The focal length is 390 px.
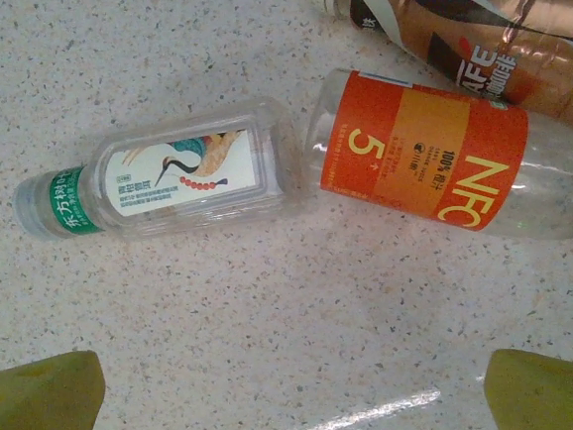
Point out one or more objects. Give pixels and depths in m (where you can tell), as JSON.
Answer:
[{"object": "orange-label NFC bottle", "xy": [434, 158], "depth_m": 0.157}, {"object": "green-capped clear bottle", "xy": [167, 182]}, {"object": "brown coffee bottle", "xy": [485, 29], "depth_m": 0.158}, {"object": "counter", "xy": [266, 321], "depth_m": 0.235}]

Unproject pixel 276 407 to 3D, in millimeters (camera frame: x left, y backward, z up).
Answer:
(6, -235, -119)

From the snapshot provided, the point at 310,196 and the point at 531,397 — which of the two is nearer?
the point at 531,397

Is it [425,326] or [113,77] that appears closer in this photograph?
[425,326]

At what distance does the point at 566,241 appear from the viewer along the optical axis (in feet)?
0.65

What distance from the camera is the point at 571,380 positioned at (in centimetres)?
7.1

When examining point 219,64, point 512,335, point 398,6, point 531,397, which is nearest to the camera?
point 531,397

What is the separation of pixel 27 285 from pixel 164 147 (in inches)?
7.00

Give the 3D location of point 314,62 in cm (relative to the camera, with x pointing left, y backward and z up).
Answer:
(-1.6, -22.5, 8.8)

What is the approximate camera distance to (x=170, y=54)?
9.65 inches

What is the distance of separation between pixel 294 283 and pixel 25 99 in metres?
0.23

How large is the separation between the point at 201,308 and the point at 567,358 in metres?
0.21

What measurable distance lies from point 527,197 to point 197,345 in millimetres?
200

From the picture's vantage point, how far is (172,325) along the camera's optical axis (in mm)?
249

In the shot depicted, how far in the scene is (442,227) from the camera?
0.696 feet

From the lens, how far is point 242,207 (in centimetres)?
17.9

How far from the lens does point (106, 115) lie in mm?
256

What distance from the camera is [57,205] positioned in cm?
20.8
